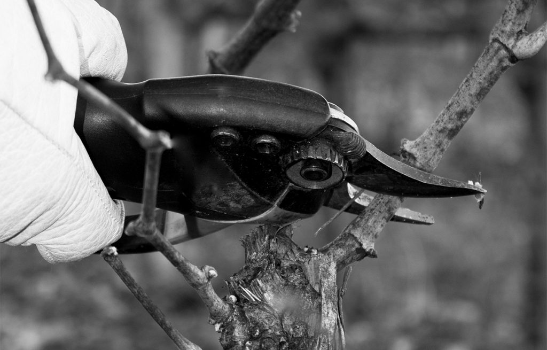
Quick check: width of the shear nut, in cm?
Approximately 2.6 centimetres.
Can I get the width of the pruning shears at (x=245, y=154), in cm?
Best guess: 6.0 centimetres.
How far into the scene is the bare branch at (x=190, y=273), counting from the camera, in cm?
Somewhere near 38.6 centimetres.
